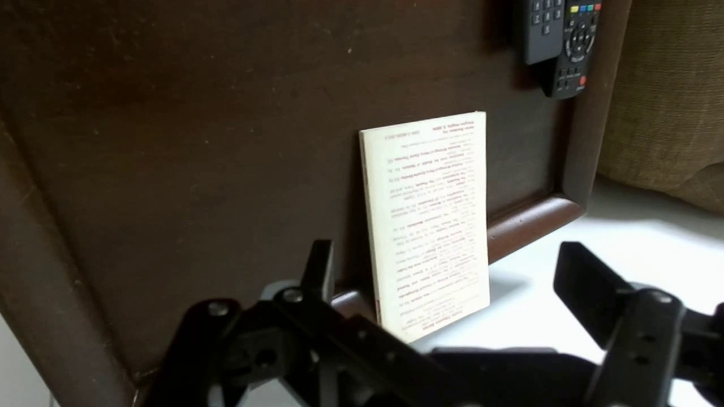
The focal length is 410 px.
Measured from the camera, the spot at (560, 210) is 45.5 cm away.
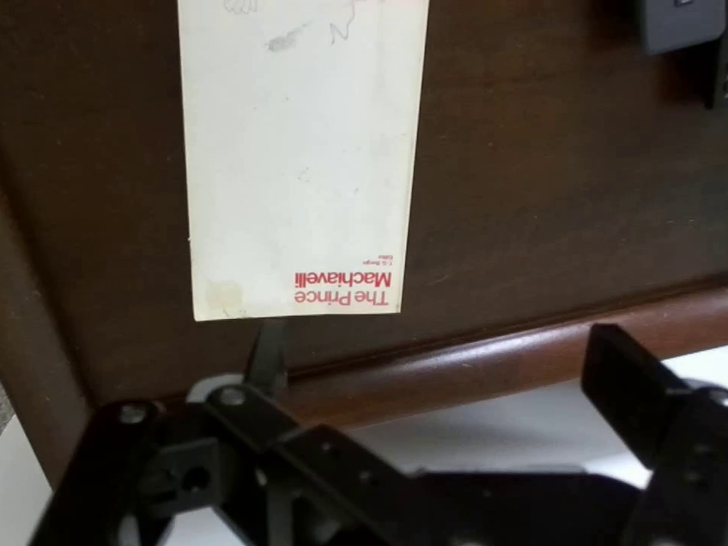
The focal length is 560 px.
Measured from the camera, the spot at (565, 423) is 44.4 cm away.
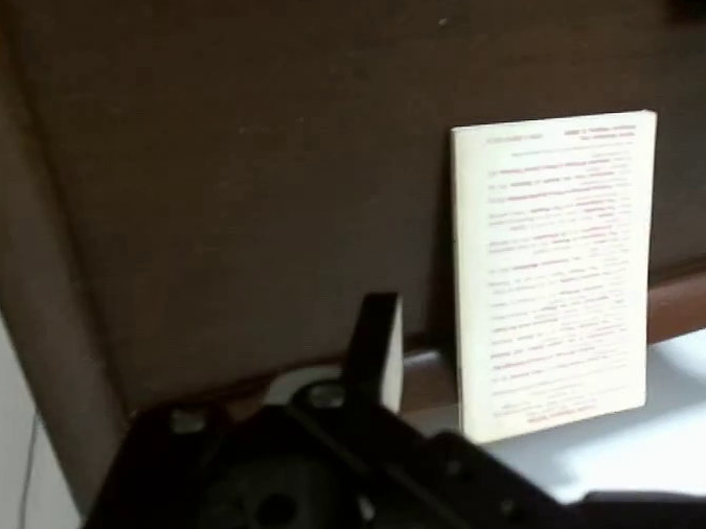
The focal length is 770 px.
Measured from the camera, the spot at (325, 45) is 36.5 cm away.
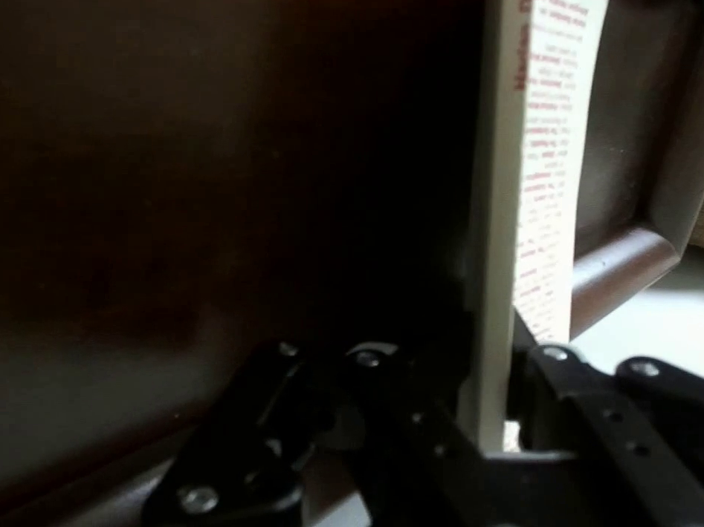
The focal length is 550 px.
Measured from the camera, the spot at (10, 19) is 9.3 cm away.
